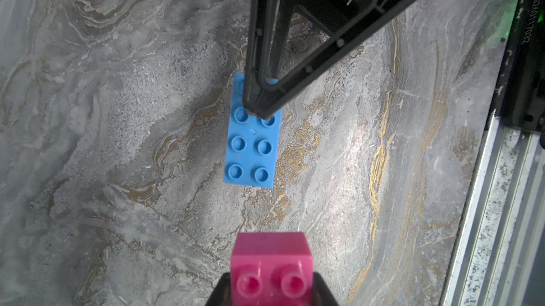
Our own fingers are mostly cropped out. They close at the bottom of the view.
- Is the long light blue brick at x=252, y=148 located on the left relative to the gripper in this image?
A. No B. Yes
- B
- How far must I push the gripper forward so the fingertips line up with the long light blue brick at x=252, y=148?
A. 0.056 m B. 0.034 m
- A
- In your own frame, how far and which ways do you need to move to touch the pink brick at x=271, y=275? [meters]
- 0.001 m left / 0.018 m up / 0.008 m back
